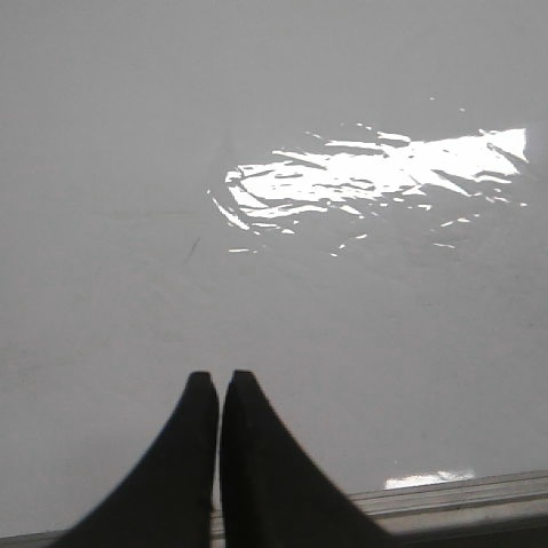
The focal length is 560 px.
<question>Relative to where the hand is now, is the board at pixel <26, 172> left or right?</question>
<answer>Left</answer>
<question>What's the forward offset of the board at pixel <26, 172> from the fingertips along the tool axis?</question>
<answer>Around 8.3 inches</answer>
